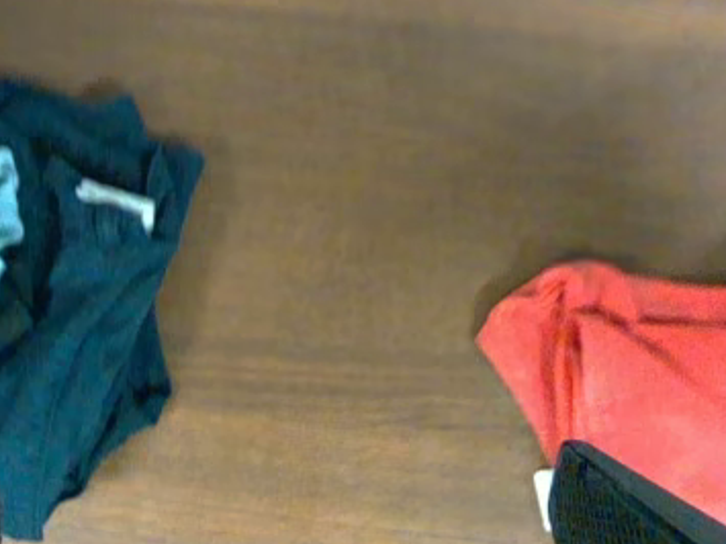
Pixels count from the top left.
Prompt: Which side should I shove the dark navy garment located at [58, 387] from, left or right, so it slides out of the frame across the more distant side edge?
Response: left

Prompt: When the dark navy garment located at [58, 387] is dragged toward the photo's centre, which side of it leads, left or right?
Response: right

